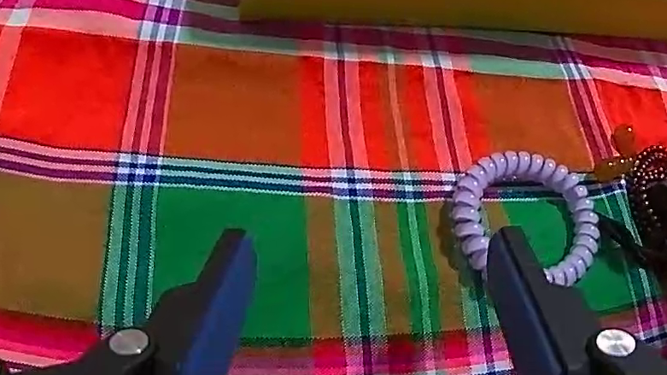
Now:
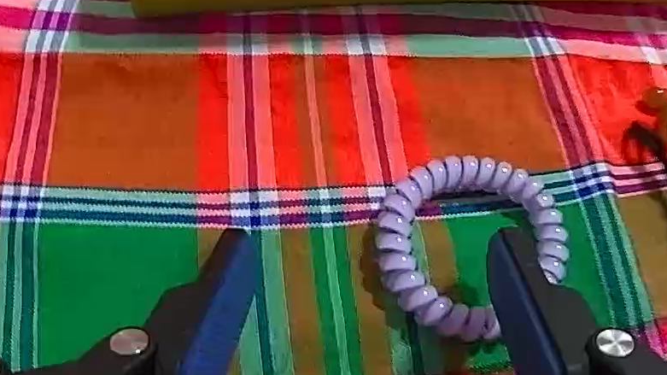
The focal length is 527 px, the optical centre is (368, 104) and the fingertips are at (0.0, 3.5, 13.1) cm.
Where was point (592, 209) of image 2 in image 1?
[613, 203]
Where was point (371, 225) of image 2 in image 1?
[445, 202]
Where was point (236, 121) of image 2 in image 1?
[332, 113]
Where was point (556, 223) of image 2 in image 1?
[590, 209]
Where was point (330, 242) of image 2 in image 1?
[412, 214]
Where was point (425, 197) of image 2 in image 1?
[489, 182]
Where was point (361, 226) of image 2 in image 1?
[437, 202]
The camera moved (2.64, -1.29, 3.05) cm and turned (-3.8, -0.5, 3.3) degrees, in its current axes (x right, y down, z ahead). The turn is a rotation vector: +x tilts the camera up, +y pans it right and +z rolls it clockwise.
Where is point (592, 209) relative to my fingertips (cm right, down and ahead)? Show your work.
Match in image 1: (613, 203)
Lens distortion: significant, but it mostly cancels in the depth
Corrected for the turn = (613, 203) rotated by (3.8, 0.5, -3.3) degrees = (621, 153)
Parallax in y = 153 - 209 = -56 px
Pixels from centre = 153 - 104 = 49 px
Depth = (focal length * move down - pixels from centre * move ahead) / parallax = (527 * (-1.29) - 49 * 3.05) / (-56) = (-679.83 - 149.45) / (-56) = -829.28 / (-56) = 14.8 cm
Right of the camera ~ 6.8 cm
Down from the camera ~ 3.2 cm
From the fingertips = (right, down, depth) - fingertips = (6.8, 3.2, 14.8) - (0.0, 3.5, 13.1) = (6.8, -0.3, 1.7) cm
Between the fingers? no
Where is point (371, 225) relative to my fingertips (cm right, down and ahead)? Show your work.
Match in image 1: (445, 202)
Lens distortion: small
Corrected for the turn = (445, 202) rotated by (3.8, 0.5, -3.3) degrees = (453, 162)
Parallax in x = 453 - 371 = 82 px
Pixels from centre = 453 - 368 = 85 px
Depth = (focal length * move right - pixels from centre * move ahead) / parallax = (527 * 2.64 - 85 * 3.05) / 82 = (1391.28 - 259.25) / 82 = 1132.03 / 82 = 13.8 cm
Right of the camera = (x - centre x) * depth / focal length = (371 - 368) * 13.8 / 527 = 0.1 cm
Down from the camera = (y - centre y) * depth / focal length = (225 - 104) * 13.8 / 527 = 3.2 cm
From the fingertips = (right, down, depth) - fingertips = (0.1, 3.2, 13.8) - (0.0, 3.5, 13.1) = (0.1, -0.3, 0.7) cm
Between the fingers? maybe
